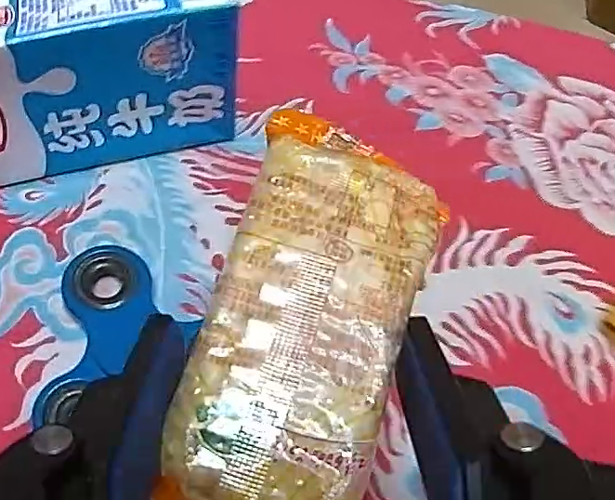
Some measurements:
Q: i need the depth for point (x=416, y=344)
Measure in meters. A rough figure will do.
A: About 0.11 m from the camera.
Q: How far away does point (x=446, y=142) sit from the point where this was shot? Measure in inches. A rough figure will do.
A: Estimated at 9 in.
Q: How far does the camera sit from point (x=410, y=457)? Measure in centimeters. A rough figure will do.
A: It's roughly 16 cm from the lens.
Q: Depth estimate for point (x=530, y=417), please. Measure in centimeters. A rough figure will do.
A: It's roughly 17 cm from the lens.
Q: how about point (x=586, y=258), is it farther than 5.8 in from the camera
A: Yes
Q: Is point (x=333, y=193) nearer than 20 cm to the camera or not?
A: Yes
